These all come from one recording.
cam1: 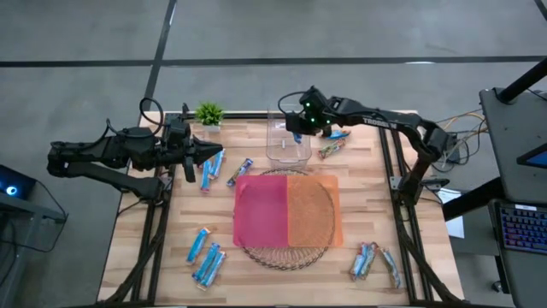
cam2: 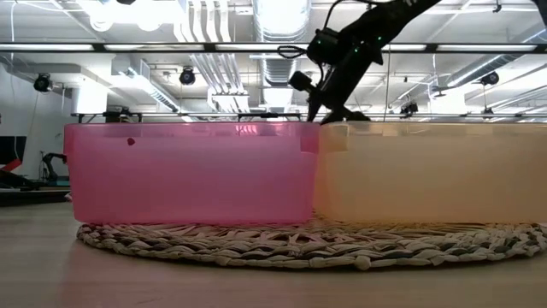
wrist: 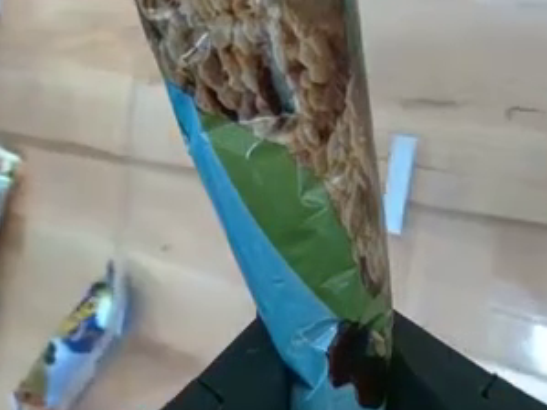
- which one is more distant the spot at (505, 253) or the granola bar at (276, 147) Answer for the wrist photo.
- The spot at (505, 253)
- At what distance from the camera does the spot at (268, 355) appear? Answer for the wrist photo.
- 8.1 cm
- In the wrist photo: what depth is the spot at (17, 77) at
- 36.5 cm
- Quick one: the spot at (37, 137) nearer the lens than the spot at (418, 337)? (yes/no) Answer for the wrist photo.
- No
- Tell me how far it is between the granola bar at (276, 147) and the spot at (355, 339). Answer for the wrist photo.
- 2.7 cm
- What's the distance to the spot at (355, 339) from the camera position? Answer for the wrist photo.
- 7.8 cm
